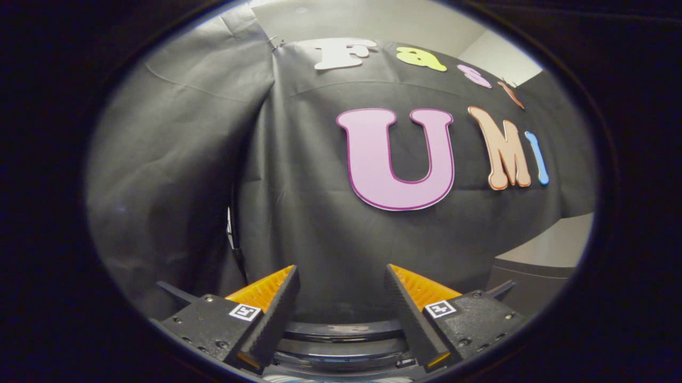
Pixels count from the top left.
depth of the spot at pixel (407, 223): 0.299 meters
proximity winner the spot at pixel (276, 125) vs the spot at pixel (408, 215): the spot at pixel (408, 215)
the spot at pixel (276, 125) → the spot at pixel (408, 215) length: 0.363 meters
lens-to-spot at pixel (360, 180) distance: 0.312 meters
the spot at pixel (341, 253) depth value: 0.304 meters
